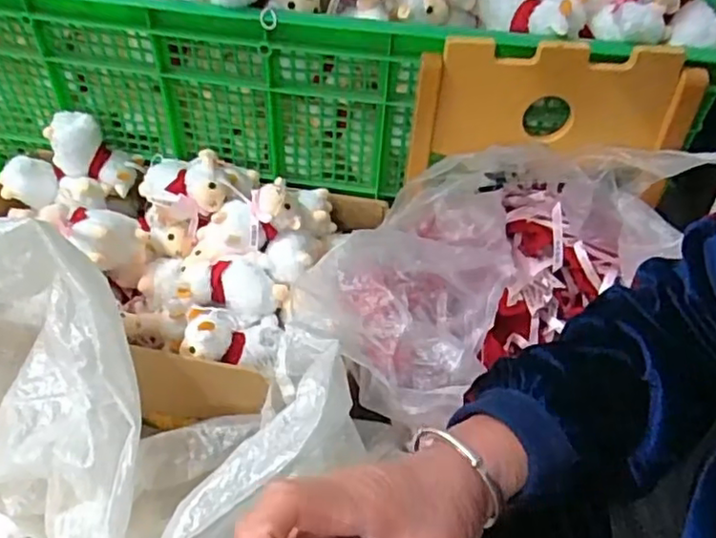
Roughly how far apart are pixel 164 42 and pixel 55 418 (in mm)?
437

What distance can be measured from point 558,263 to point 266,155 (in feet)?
1.30

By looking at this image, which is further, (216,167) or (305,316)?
(216,167)

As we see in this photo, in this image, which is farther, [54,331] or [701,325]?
[54,331]

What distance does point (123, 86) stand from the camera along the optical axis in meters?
0.79

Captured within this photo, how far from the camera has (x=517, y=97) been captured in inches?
26.21

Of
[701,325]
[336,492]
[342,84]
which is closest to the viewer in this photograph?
[336,492]

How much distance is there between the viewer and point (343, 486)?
30.6 centimetres

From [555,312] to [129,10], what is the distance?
1.937 feet

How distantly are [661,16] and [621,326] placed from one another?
0.43 metres

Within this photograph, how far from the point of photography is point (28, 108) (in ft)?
2.78

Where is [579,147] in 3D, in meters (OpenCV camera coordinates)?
(0.238, -0.131, 0.684)

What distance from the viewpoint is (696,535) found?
32.7 cm

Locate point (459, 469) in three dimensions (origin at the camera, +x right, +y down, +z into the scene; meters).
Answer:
(0.054, 0.107, 0.341)

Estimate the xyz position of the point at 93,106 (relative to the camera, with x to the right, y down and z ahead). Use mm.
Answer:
(-357, -219, 825)

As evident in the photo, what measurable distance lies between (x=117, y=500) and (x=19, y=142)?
1.939ft

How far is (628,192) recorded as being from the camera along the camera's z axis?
26.52 inches

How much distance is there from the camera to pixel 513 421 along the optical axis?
0.37 m

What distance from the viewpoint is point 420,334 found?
598 mm

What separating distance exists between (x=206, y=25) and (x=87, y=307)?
1.132ft

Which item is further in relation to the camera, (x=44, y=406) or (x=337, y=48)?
(x=337, y=48)

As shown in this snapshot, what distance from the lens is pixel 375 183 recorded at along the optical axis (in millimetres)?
840

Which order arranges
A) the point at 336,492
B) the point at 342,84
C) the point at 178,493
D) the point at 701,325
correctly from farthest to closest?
the point at 342,84, the point at 178,493, the point at 701,325, the point at 336,492
